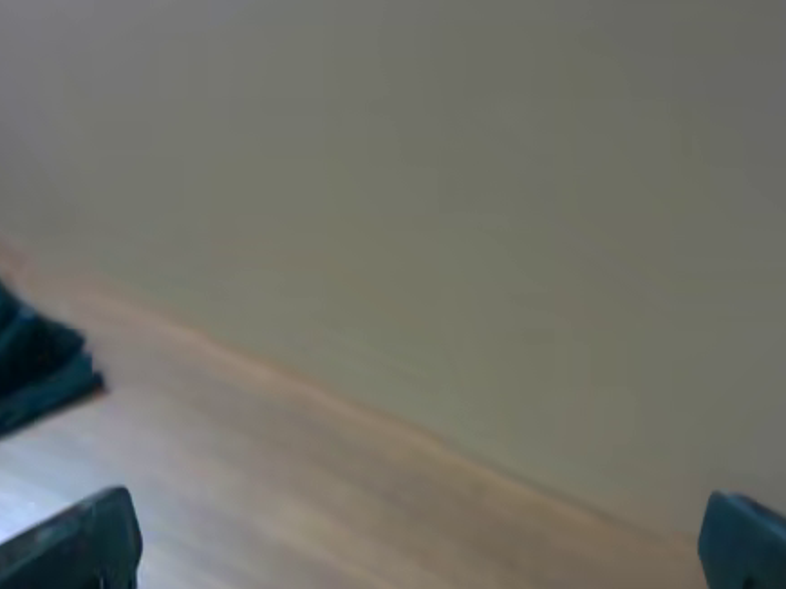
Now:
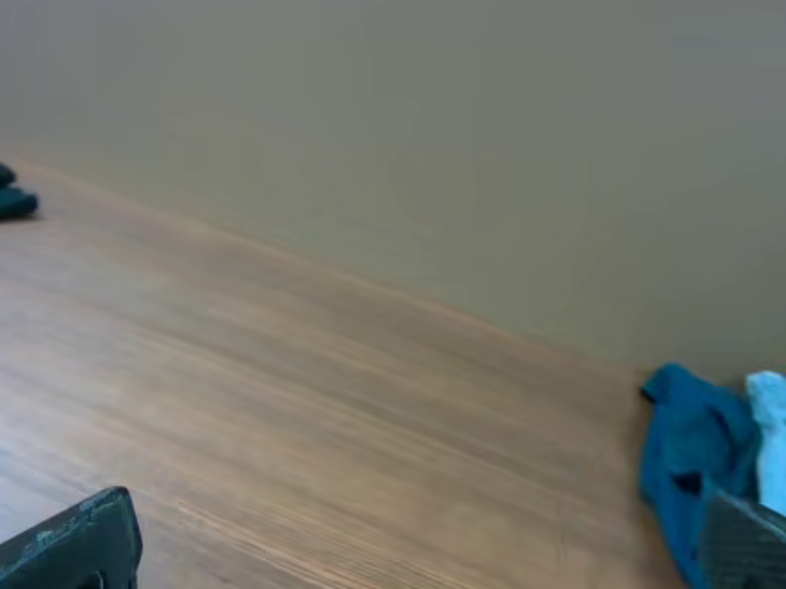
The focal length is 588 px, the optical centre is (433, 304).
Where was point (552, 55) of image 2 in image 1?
[621, 252]
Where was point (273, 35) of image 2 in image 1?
[312, 205]
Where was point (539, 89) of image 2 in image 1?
[606, 284]
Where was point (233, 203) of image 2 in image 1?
[289, 349]
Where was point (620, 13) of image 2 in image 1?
[708, 217]
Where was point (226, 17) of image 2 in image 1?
[264, 184]
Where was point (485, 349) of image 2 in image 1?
[542, 544]
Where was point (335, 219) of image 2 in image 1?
[389, 376]
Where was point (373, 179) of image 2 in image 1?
[425, 347]
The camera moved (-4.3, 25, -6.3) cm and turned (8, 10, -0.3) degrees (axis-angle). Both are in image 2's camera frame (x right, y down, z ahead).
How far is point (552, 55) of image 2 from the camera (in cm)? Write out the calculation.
In image 1: (621, 252)
Lens distortion: small
Without the rotation = (621, 252) rotated by (-8, -10, 0.3) degrees = (512, 336)
Parallax in y = 336 - 55 = 281 px
Pixels from centre = 336 - 304 = 32 px
Depth = (focal length * move down - pixels from centre * move ahead) / parallax = (588 * 25 - 32 * (-6.3)) / 281 = (14700 - (-201.6)) / 281 = 14901.6 / 281 = 53.0 cm
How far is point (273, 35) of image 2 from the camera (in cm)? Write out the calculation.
In image 1: (312, 205)
Lens distortion: small
Without the rotation = (312, 205) rotated by (-8, -10, 0.3) degrees = (203, 284)
Parallax in y = 284 - 35 = 249 px
Pixels from centre = 284 - 304 = -20 px
Depth = (focal length * move down - pixels from centre * move ahead) / parallax = (588 * 25 - (-20) * (-6.3)) / 249 = (14700 - 126) / 249 = 14574 / 249 = 58.5 cm
